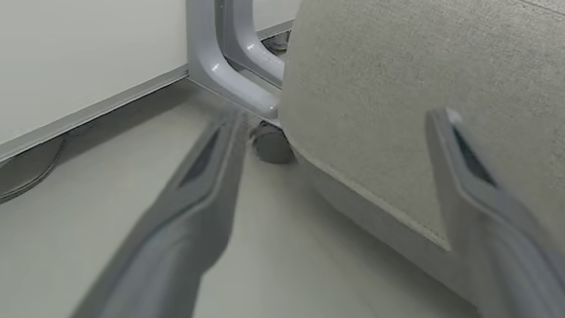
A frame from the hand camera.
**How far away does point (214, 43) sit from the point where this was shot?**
66.4 cm

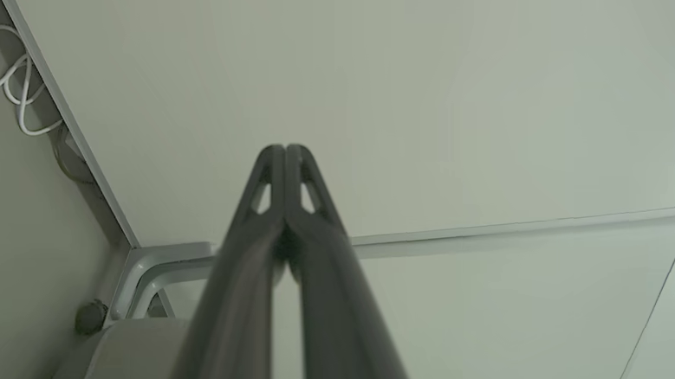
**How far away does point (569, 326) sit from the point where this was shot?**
114.3 cm

